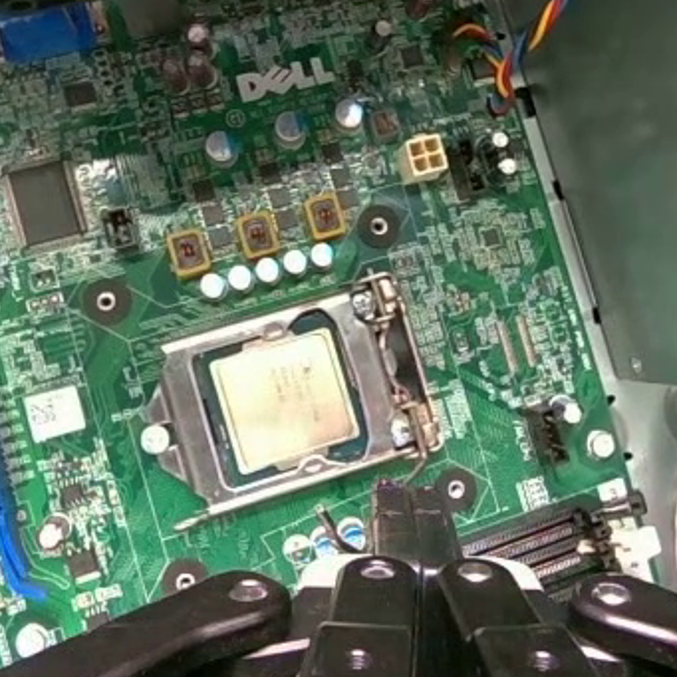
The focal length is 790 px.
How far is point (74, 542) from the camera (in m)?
0.198
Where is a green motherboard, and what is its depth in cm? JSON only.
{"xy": [38, 354], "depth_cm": 20.1}
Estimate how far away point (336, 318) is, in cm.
21.2
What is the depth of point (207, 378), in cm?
20.4
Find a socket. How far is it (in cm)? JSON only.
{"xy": [288, 400], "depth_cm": 20.3}
